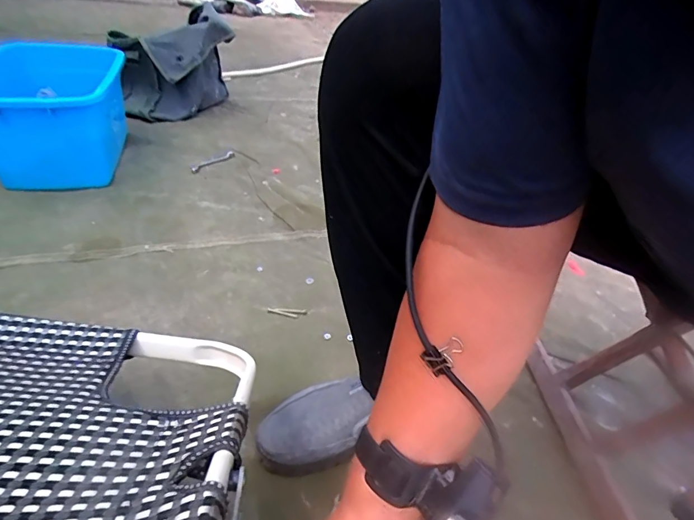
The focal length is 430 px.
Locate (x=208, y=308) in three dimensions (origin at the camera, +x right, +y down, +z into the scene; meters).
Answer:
(-0.229, 0.080, 0.715)

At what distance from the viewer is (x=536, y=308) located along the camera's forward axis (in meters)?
0.294

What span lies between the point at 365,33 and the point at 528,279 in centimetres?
21.5

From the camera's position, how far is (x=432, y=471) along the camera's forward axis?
0.304 meters

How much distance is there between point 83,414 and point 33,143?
82.5 cm

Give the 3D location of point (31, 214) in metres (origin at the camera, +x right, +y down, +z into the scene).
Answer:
(-0.630, -0.091, 0.861)

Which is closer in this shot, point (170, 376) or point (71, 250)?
point (170, 376)

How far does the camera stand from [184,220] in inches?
34.67

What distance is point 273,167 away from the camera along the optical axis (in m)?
1.111

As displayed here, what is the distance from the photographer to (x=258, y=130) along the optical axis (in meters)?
1.249

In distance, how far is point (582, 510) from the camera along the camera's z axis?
20.12 inches

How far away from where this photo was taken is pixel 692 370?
0.635m

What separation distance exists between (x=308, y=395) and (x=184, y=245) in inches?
16.76

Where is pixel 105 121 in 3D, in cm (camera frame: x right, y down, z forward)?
(-54.6, -31.3, 97.7)

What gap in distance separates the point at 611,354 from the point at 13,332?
0.748m

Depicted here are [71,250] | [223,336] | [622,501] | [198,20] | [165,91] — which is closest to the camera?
[622,501]

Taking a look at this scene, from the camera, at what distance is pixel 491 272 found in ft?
0.931

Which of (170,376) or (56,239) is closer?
(170,376)

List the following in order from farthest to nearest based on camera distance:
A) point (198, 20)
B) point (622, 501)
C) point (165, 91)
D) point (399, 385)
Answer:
point (165, 91) → point (198, 20) → point (622, 501) → point (399, 385)

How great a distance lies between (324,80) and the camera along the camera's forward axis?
0.343 m

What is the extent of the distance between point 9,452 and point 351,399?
0.331m

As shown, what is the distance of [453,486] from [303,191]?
0.836 metres

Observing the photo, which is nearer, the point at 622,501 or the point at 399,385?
the point at 399,385
